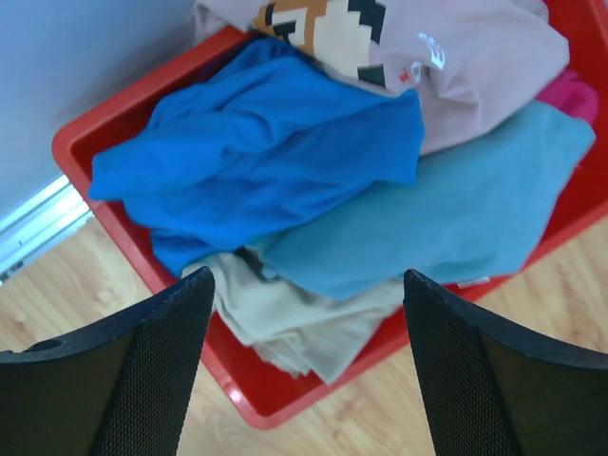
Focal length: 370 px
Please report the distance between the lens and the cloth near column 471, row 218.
26.1 centimetres

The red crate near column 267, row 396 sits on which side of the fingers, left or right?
Left

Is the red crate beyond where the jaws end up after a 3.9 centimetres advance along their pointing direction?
No

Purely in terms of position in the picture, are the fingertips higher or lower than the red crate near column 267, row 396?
Higher

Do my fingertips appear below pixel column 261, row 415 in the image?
No

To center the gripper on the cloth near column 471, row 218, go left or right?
Right

